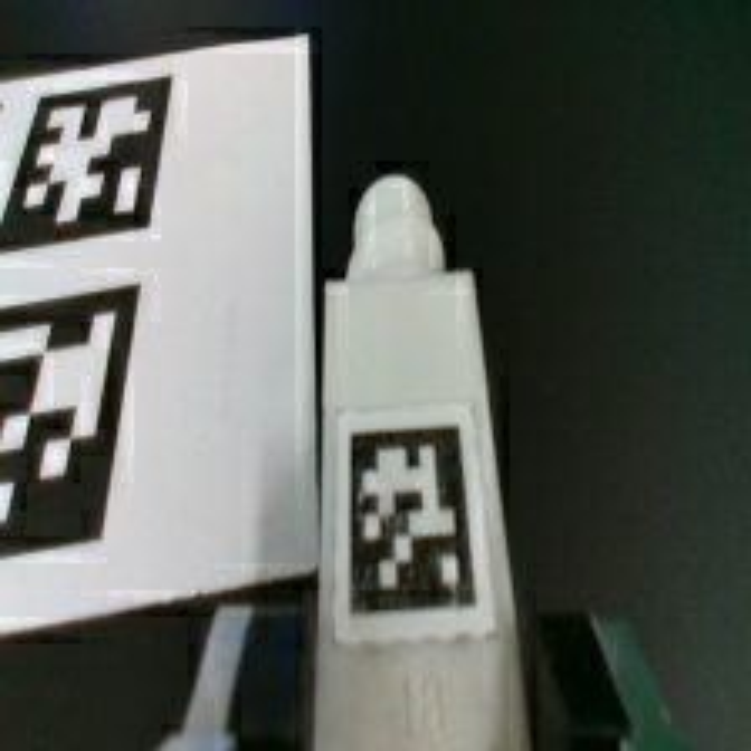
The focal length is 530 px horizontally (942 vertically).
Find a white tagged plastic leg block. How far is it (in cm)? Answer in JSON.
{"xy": [417, 645], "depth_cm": 7.2}
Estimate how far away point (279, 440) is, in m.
0.132
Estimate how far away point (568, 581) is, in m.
0.116
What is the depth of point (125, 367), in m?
0.143
